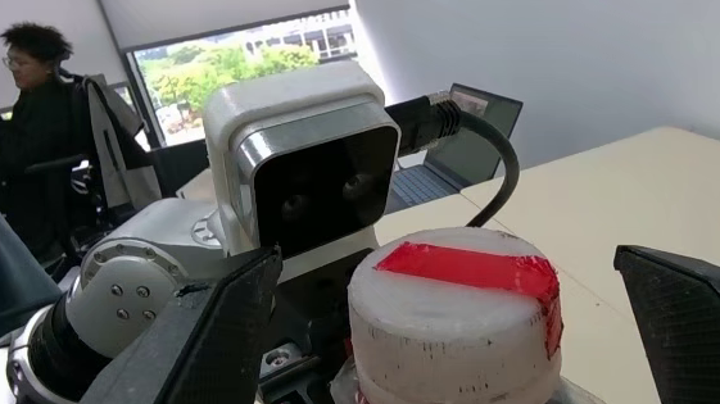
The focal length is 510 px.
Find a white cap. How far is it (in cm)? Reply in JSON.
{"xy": [453, 366], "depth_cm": 7.8}
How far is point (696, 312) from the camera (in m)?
0.077
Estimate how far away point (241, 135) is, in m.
0.120
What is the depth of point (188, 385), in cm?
6.3
